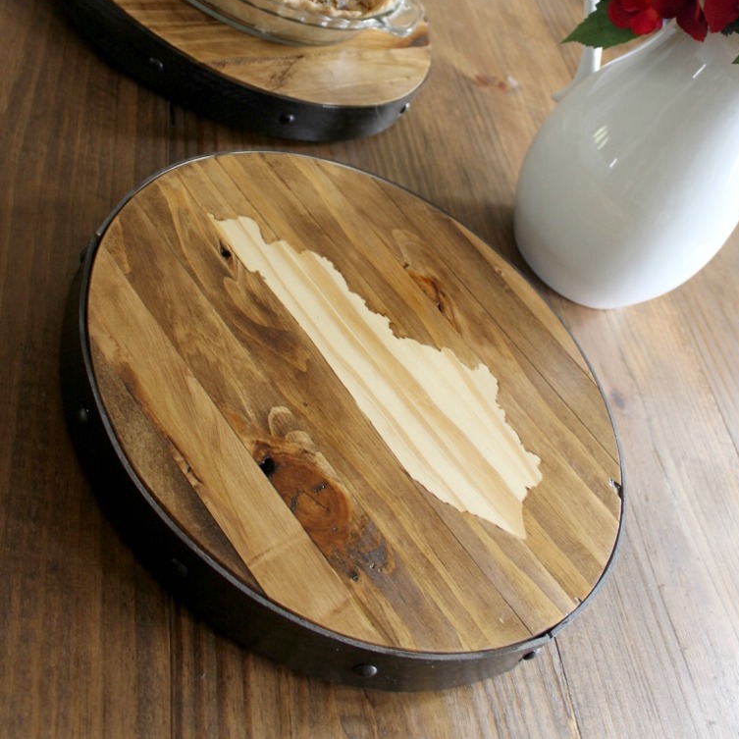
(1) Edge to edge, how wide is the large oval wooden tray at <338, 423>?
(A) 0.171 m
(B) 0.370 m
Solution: B
